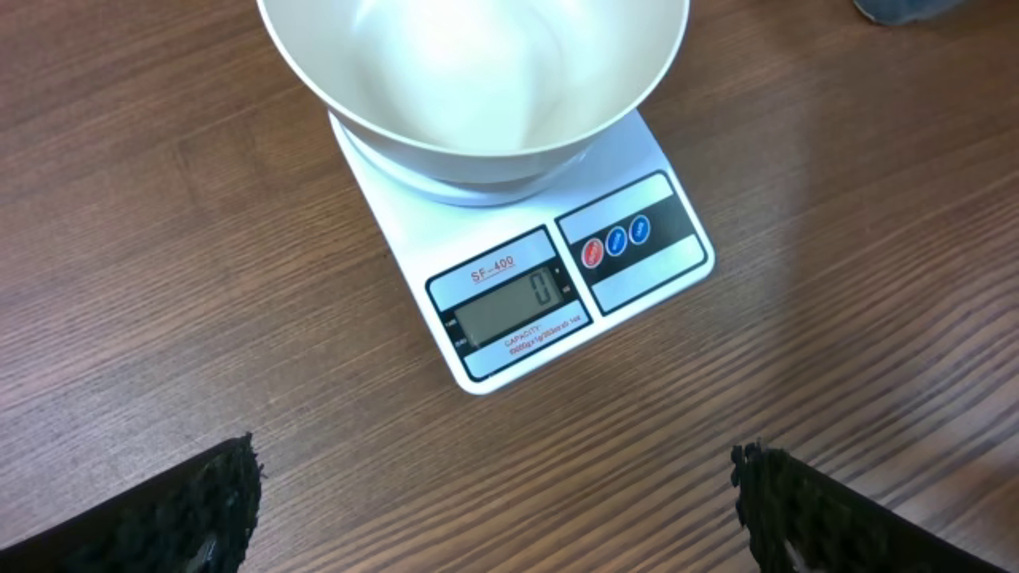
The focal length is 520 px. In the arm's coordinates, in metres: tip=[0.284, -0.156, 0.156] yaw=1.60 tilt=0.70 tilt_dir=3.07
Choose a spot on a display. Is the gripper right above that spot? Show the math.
Display: pixel (529, 295)
Where the gripper would land: (480, 433)
Error right in the image ≈ 0.022 m
Error up in the image ≈ 0.066 m
Image right, in the arm's axes = (cos(yaw), sin(yaw)) = (cos(1.60), sin(1.60)) = (-0.029, 1.000)
Image up, in the arm's axes = (-sin(yaw), cos(yaw)) = (-1.000, -0.029)
Move = error right × image right + error up × image up = 0.022 × (-0.029, 1.000) + 0.066 × (-1.000, -0.029) = (-0.067, 0.020) m
New position = tip + move = (0.284, -0.156) + (-0.067, 0.020) = (0.217, -0.136) m
Distance to move = √((-0.067)² + 0.020²) = 0.070 m
Lined up (within 0.02 m)? 0.070 ≥ 0.02, so no
